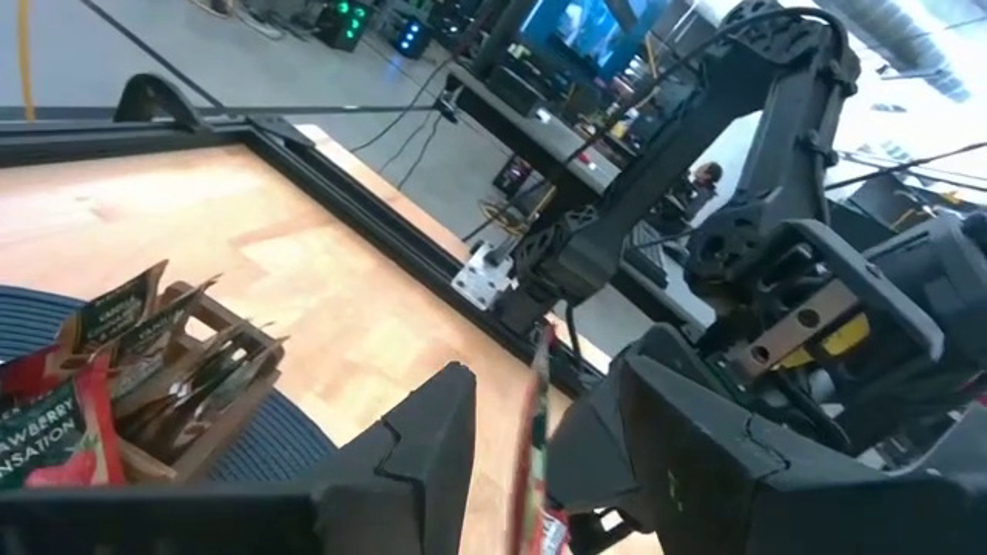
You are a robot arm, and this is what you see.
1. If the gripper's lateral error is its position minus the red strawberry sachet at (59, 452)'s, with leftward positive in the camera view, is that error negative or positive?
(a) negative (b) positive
(a) negative
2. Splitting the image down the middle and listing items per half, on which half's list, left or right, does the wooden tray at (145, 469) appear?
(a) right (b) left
(b) left
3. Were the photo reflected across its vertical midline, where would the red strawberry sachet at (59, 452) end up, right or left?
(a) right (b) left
(a) right
